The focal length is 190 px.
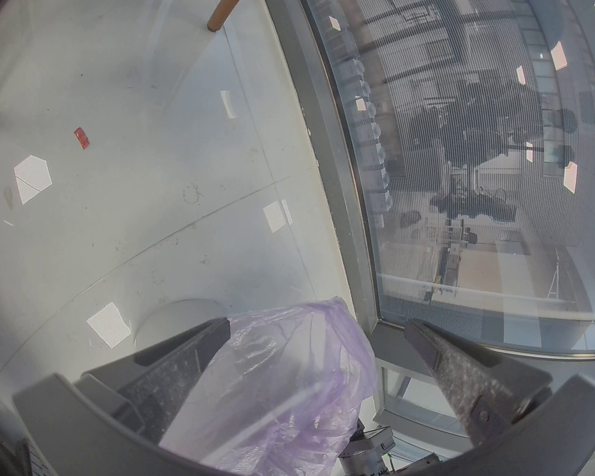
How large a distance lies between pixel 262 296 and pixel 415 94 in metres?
0.56

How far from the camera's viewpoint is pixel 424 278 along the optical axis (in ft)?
1.69

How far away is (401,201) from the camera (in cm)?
46.4

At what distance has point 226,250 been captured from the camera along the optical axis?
31.4 cm

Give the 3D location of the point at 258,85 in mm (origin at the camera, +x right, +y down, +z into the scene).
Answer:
(-83, -306, 314)

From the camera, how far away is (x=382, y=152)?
43.5 cm

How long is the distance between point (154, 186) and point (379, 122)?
0.49 meters

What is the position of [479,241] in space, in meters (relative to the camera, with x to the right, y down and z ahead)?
(0.455, 0.012, 0.352)

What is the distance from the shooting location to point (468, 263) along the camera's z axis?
39.6 centimetres

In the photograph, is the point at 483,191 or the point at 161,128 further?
the point at 483,191

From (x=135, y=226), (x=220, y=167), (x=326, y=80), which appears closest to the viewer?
(x=135, y=226)

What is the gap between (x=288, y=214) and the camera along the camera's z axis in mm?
414

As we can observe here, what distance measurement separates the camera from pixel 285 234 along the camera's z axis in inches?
16.17

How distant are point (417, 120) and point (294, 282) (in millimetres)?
480

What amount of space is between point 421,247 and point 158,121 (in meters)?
0.65

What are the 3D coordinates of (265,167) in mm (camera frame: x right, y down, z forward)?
(-63, -137, 355)

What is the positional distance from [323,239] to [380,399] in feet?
4.91

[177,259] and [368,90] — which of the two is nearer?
[177,259]

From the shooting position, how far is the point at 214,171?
0.933 ft

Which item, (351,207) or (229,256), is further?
(351,207)

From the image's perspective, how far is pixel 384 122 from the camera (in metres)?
0.39

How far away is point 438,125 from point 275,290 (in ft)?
1.69

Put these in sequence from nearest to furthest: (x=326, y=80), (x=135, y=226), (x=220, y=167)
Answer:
(x=135, y=226), (x=220, y=167), (x=326, y=80)
